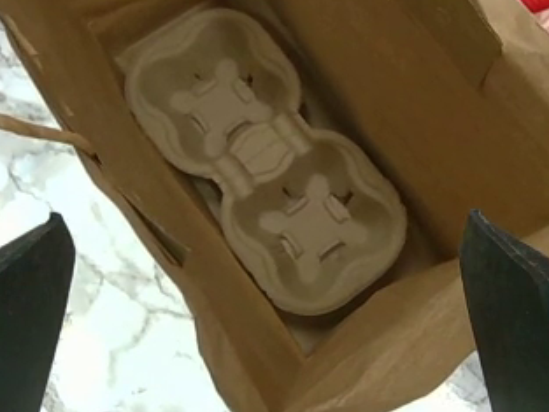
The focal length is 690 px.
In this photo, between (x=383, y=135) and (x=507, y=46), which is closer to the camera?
(x=507, y=46)

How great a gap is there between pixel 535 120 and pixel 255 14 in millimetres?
333

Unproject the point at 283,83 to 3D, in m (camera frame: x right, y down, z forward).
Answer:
(0.006, -0.083, 0.460)

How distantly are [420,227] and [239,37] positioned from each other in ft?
0.584

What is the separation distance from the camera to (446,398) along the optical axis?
1.512 ft

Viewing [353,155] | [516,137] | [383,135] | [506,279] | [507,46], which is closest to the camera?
[506,279]

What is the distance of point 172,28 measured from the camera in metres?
0.493

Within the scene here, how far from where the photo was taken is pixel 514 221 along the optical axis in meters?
0.277

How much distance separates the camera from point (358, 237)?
45.4 centimetres

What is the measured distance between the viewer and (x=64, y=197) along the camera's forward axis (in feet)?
1.627

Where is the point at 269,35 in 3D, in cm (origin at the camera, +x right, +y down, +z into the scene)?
(-0.4, -11.6, 46.4)

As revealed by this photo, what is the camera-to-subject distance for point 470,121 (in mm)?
248

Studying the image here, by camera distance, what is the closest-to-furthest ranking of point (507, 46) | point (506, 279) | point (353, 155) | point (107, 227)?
point (506, 279) → point (507, 46) → point (353, 155) → point (107, 227)

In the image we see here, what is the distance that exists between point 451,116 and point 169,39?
263 mm

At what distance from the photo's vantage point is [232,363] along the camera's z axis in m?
0.185

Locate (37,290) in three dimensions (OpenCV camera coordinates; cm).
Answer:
(-4.4, 1.6, 13.2)

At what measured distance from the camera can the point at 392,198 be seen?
0.439 metres

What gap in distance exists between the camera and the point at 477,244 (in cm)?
13.8

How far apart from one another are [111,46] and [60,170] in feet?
0.318

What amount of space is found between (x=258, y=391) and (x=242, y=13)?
0.355 metres

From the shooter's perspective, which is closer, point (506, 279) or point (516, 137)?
point (506, 279)

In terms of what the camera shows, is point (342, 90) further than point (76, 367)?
No

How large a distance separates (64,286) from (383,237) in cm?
31.9
